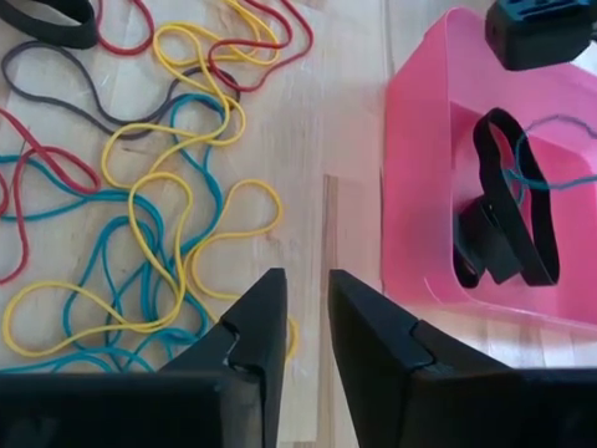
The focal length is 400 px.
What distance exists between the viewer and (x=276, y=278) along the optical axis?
3.88 inches

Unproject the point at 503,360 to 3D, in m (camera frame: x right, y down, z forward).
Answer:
(0.141, 0.094, 0.286)

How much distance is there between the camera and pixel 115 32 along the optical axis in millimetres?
224

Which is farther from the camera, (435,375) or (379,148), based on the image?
(379,148)

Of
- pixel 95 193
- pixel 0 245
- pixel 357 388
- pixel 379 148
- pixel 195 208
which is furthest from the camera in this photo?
pixel 379 148

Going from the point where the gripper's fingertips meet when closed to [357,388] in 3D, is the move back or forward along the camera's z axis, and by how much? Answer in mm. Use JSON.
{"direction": "back", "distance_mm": 24}

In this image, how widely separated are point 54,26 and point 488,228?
0.278 metres

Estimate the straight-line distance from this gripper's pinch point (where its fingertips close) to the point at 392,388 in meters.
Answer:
0.043

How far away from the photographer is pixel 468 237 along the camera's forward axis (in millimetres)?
277

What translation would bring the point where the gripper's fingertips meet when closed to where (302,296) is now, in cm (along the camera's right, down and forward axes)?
(-0.3, 2.4, 12.4)

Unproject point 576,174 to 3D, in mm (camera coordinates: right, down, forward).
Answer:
(252, -45, 379)

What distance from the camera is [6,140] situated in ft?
0.613

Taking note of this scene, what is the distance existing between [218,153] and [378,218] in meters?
0.113

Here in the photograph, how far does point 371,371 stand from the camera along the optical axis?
0.257ft

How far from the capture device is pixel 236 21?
26.2cm

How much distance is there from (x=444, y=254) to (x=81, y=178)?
0.185 metres

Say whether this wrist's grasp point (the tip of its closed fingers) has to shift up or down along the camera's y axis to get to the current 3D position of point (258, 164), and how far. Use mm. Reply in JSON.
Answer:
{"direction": "up", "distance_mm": 53}

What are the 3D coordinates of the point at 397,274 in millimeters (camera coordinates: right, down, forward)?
(59, 30, 245)

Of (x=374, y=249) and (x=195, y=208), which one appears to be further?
(x=374, y=249)

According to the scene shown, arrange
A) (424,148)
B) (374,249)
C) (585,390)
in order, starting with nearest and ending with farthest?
1. (585,390)
2. (424,148)
3. (374,249)

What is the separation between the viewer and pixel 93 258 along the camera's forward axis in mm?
190

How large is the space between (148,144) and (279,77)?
0.327ft

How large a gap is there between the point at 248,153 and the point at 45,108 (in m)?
0.109

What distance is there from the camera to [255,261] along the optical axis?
0.227 meters

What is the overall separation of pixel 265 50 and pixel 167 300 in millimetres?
171

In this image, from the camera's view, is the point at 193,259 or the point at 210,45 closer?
the point at 193,259

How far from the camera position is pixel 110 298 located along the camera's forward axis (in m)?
0.189
